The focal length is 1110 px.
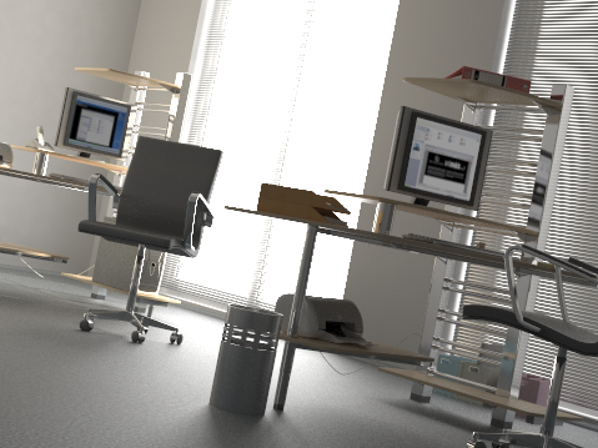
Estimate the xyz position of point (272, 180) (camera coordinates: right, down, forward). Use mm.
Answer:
(-187, -309, 7812)

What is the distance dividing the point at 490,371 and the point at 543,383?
0.27 m

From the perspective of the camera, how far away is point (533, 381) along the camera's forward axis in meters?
5.61

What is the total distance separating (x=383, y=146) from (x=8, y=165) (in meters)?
2.31

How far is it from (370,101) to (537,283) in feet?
7.83

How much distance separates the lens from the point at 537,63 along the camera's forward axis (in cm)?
630

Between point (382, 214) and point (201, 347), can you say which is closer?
point (382, 214)

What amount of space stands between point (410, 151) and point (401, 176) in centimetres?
12

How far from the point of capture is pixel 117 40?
29.1ft

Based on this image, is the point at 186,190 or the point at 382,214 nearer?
the point at 382,214

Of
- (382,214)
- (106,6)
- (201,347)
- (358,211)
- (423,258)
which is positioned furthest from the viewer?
(106,6)

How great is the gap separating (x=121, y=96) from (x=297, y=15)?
1844mm

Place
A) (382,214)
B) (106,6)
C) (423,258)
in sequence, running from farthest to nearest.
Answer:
(106,6) → (423,258) → (382,214)

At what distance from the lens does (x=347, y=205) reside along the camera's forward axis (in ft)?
23.5

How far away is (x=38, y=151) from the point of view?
21.7 ft

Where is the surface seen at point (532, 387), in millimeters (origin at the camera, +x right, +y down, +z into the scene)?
(1147, 805, 5609)

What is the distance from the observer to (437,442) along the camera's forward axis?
14.0ft

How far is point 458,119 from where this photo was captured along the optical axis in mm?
6539

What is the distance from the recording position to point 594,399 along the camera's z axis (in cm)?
578

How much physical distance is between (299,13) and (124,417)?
496cm

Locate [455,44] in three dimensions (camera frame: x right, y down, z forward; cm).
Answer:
(92, -107, 664)

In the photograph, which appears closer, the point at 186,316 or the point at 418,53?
the point at 418,53

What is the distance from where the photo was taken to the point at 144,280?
6.73m
